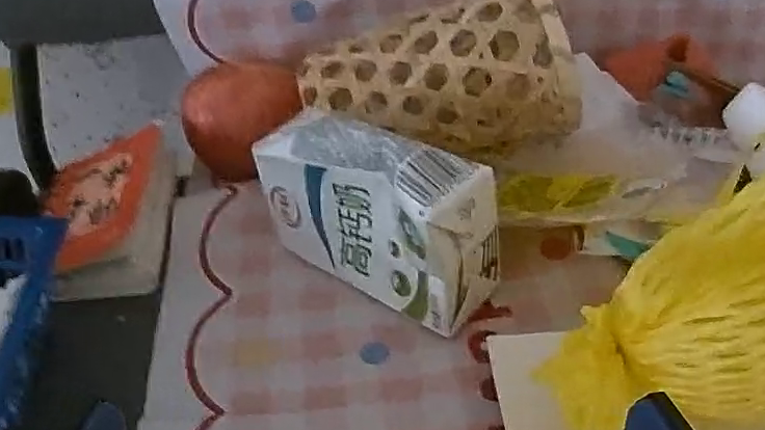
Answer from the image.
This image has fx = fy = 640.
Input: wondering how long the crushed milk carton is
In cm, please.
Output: Somewhere around 12.0 centimeters.
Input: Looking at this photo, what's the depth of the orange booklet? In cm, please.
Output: About 33.0 centimeters from the camera.
